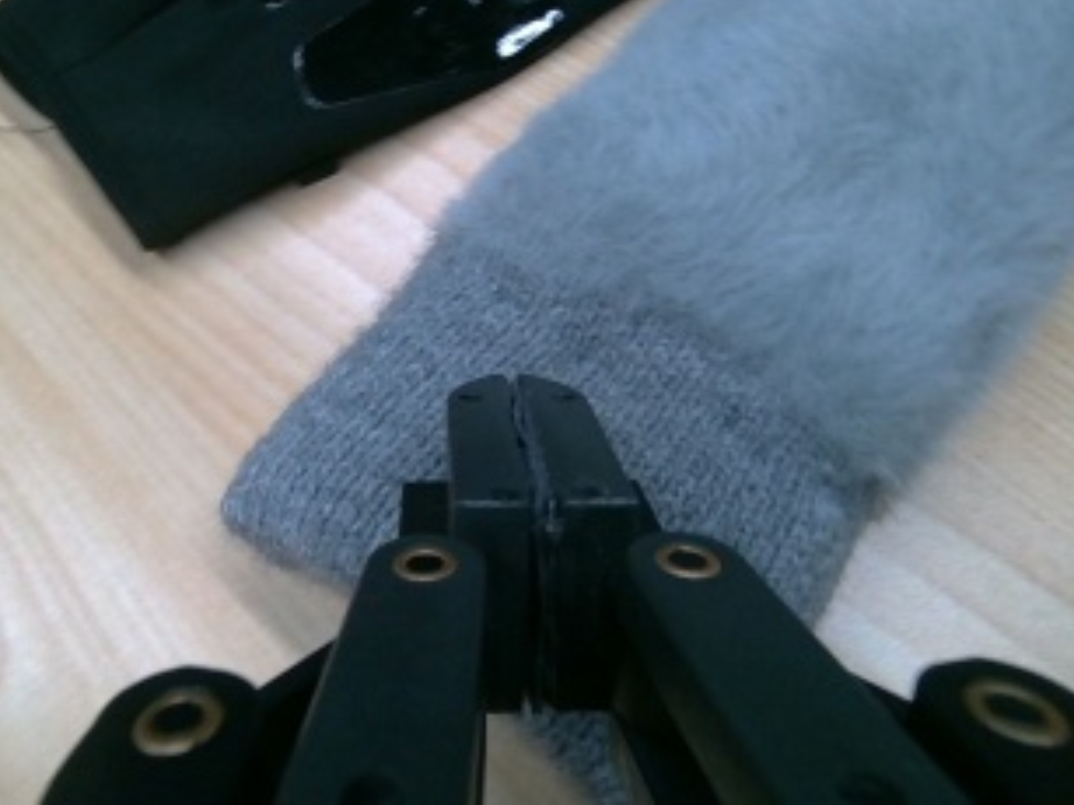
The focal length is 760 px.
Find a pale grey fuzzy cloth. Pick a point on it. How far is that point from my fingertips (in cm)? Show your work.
Where the fingertips would meet: at (506, 443), depth ≈ 11.2 cm
Pale grey fuzzy cloth: at (764, 243), depth ≈ 14.4 cm
Ahead = object depth - fingertip depth = 14.4 - 11.2 = 3.2 cm
Right of the fingertips ≈ 5.2 cm
Down from the fingertips ≈ -3.6 cm
Straight-line distance = √(ahead² + right² + down²) = √(3.2² + 5.2² + (-3.6)²) = 7.1 cm
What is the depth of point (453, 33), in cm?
17.4
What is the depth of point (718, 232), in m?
0.146
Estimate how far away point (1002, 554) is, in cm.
12.8
